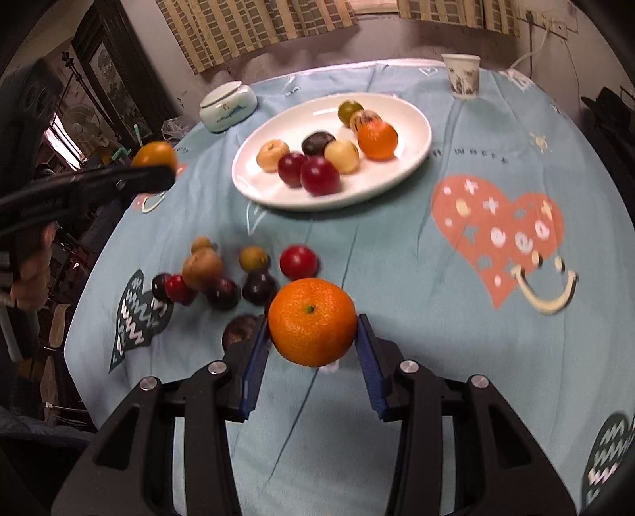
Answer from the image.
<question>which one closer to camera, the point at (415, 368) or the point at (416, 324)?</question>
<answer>point at (415, 368)</answer>
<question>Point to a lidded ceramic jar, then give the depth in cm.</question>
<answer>(227, 105), 41cm</answer>
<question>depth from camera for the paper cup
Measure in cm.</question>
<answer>26</answer>
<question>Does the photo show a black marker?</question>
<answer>No.</answer>
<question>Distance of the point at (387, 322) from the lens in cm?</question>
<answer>17</answer>
